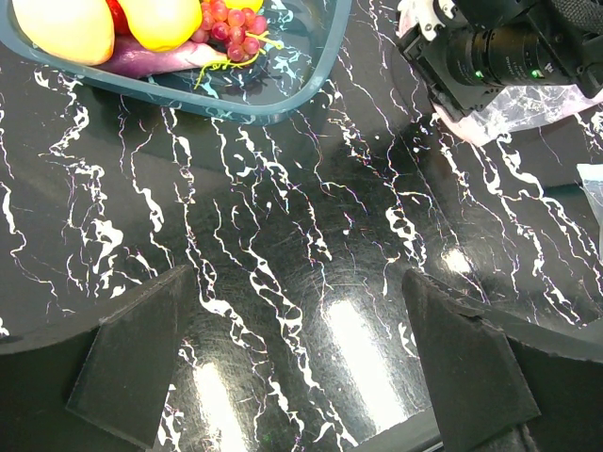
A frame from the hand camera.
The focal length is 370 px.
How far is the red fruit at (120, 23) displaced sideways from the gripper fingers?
left by 7.6 inches

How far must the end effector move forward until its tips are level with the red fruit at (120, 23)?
13.0 inches

